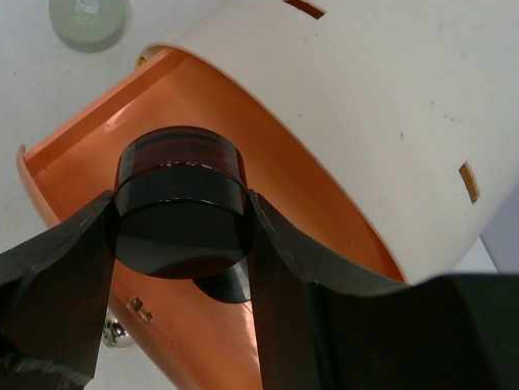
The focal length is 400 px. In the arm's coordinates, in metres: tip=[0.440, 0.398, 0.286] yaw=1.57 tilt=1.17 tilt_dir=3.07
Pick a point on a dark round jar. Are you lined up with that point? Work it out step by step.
Dark round jar: pixel (179, 202)
Where the gripper would land if it went straight down: (183, 201)
Offset right in the image ≈ -0.004 m
Offset up in the image ≈ -0.006 m
Image right, in the arm's axes = (cos(yaw), sin(yaw)) = (cos(1.57), sin(1.57)) = (0.001, 1.000)
Image up, in the arm's axes = (-sin(yaw), cos(yaw)) = (-1.000, 0.001)
Move = offset right * image right + offset up * image up = -0.004 * (0.001, 1.000) + (-0.006) * (-1.000, 0.001) = (0.006, -0.004) m
Goal = tip + move = (0.440, 0.398) + (0.006, -0.004) = (0.446, 0.394) m
Length of the move = sqrt(0.006^2 + (-0.004)^2) = 0.007 m
Lined up (within 0.02 m)? 0.007 < 0.02, so yes
